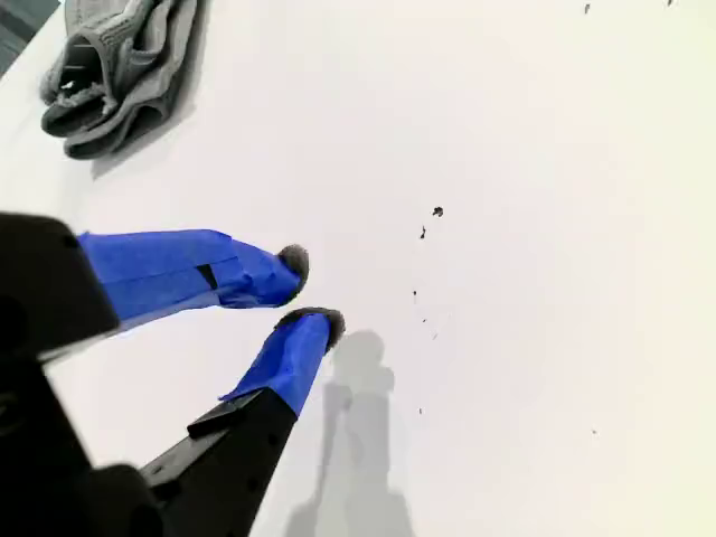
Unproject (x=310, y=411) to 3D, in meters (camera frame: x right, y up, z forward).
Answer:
(-0.017, -0.047, 0.165)

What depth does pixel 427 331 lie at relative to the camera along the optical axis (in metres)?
0.149

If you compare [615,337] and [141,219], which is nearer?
[615,337]

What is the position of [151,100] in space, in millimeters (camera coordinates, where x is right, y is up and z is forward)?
(-120, 95, 289)

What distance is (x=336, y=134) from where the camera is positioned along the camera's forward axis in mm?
204

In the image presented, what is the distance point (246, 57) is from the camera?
26.9 cm

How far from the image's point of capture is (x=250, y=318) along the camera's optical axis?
0.198 m

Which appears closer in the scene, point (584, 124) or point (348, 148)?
point (584, 124)

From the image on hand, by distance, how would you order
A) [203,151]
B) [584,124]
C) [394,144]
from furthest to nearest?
[203,151]
[394,144]
[584,124]

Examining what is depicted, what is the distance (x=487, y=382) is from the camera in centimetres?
13.4

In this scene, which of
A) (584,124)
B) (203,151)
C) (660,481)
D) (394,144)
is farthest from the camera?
(203,151)

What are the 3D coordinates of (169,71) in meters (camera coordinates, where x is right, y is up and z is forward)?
(-0.109, 0.111, 0.287)

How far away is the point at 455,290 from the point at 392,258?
27 mm

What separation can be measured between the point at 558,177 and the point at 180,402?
16.5 centimetres

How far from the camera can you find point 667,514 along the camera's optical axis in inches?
4.05

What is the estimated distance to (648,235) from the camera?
123 millimetres

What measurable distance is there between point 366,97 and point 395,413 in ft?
0.399

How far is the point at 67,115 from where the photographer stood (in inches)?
12.57

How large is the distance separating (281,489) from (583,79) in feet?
0.507

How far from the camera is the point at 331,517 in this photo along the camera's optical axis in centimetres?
14.7

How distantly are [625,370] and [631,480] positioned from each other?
23 millimetres

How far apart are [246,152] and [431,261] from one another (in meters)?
0.122

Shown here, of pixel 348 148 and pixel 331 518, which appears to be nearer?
pixel 331 518
